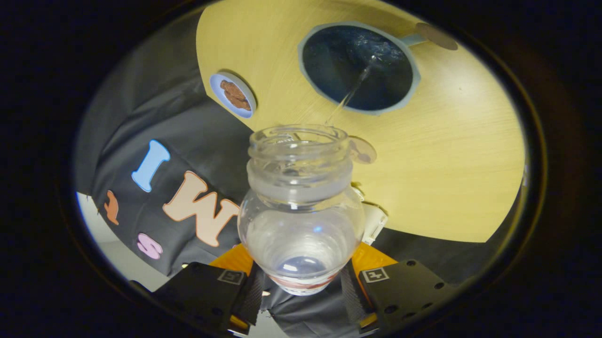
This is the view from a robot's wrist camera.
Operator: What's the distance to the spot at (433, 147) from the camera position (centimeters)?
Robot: 20.0 centimeters
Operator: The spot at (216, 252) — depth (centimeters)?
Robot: 62.4 centimeters
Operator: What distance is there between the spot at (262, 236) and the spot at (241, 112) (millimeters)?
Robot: 502 millimeters
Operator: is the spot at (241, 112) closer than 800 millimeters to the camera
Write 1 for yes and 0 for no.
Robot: 1
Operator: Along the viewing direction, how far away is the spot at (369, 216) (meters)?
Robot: 0.473 meters
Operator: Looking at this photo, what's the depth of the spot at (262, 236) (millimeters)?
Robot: 75 millimeters
